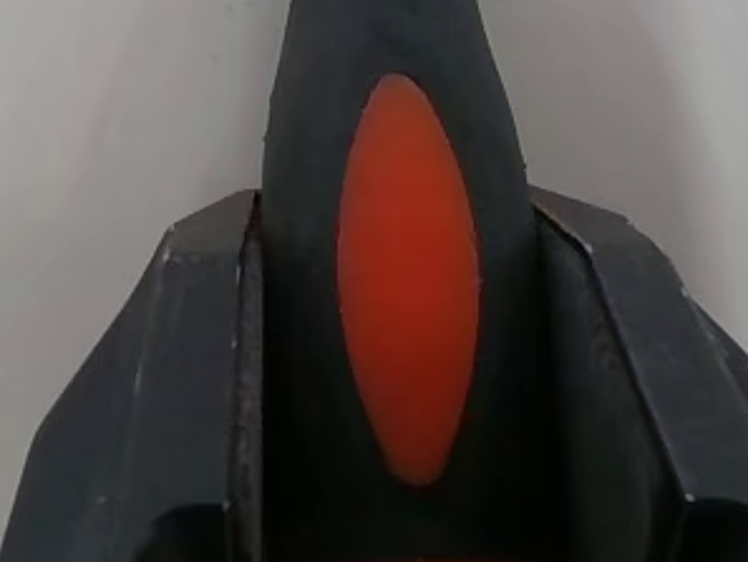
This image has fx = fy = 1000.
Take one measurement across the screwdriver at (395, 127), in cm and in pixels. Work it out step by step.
Actual size ≈ 2.1 cm
Edges: (269, 130), (515, 126)
Apparent size = sqrt((515 - 269)^2 + (130 - 126)^2) = 246 px
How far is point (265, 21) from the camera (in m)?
0.113
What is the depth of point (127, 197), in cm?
10.6
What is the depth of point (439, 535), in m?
0.072
